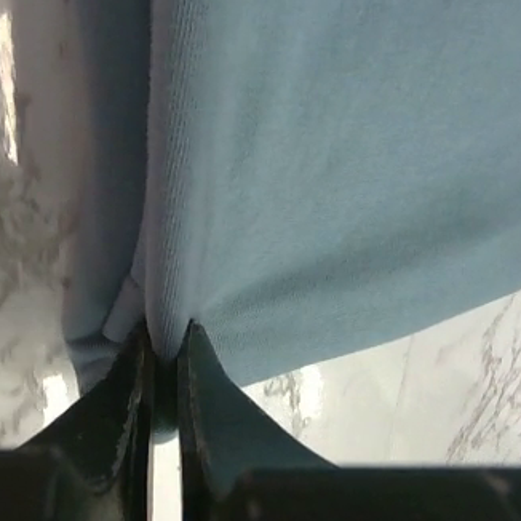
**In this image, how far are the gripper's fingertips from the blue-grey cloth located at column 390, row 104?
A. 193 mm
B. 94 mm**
B.

